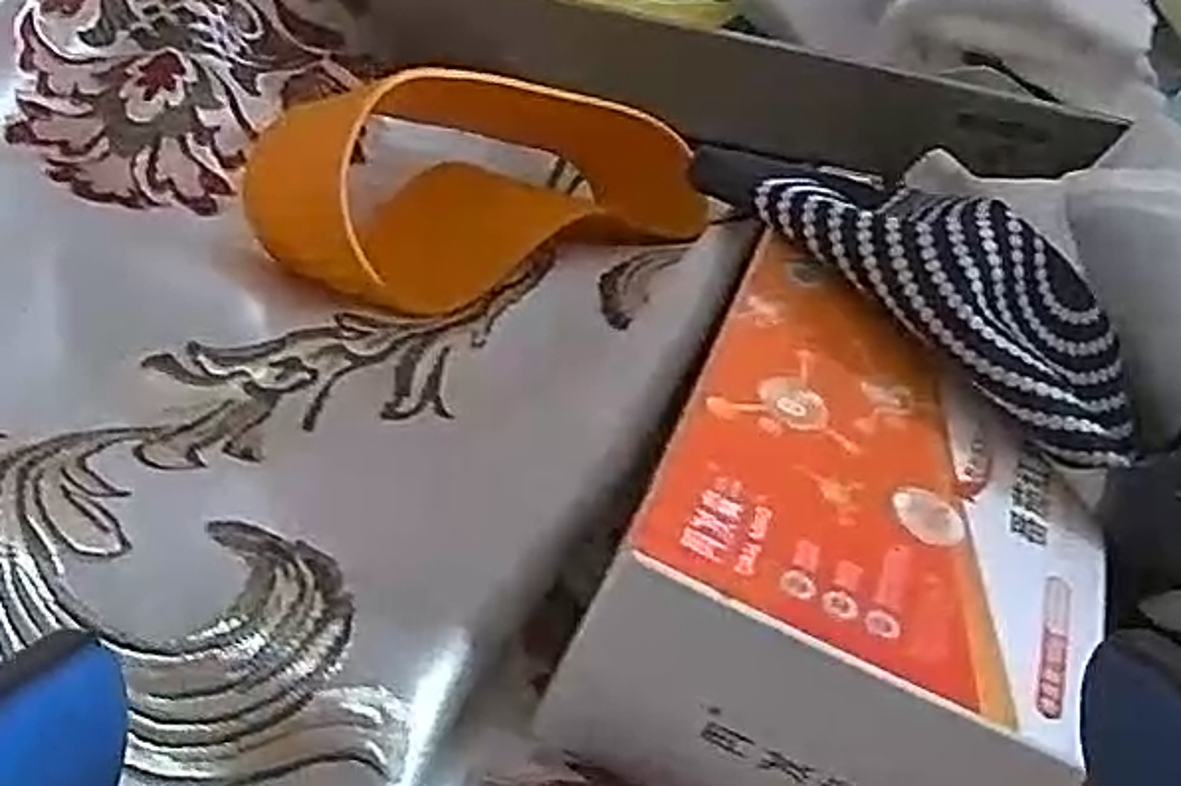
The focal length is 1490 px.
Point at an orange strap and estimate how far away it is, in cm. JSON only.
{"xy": [448, 191], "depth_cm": 31.5}
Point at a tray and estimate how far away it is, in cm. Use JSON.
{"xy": [690, 60], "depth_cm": 35.8}
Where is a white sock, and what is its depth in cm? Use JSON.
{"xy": [1021, 4], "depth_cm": 36.2}
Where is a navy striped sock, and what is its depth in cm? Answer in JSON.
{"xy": [966, 301], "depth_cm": 24.6}
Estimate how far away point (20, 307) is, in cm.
26.2
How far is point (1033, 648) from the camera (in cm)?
20.6
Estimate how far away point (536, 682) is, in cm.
22.1
